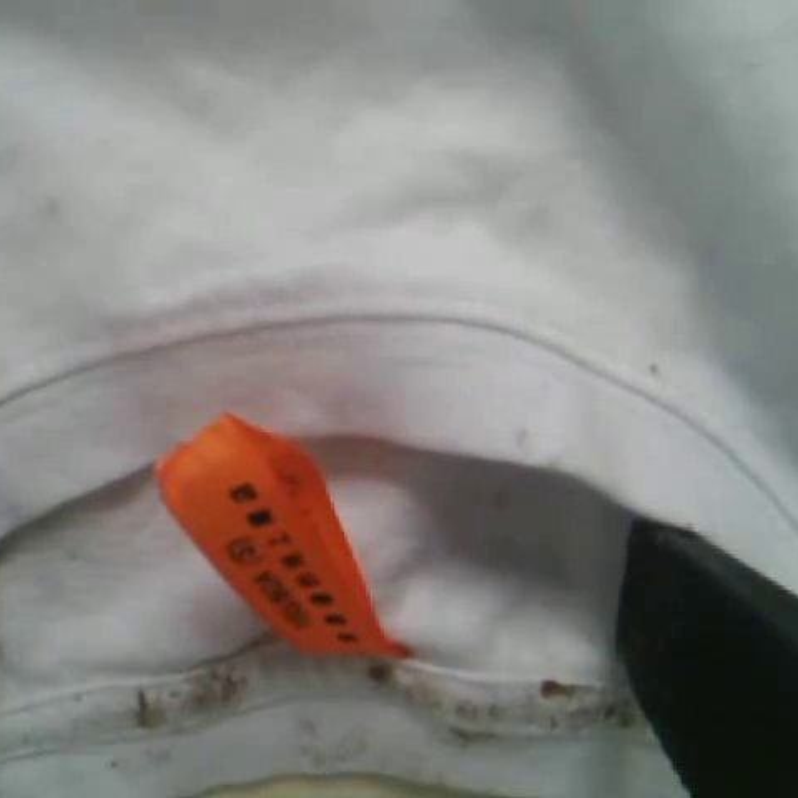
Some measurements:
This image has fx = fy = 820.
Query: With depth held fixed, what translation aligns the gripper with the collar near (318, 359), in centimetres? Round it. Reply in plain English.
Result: Before approaching the collar near (318, 359), the arm must first move 0 cm to the right and 3 cm up.
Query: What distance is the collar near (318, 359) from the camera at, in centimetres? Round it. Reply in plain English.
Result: The distance from the camera to the collar near (318, 359) comes out to 12 cm.
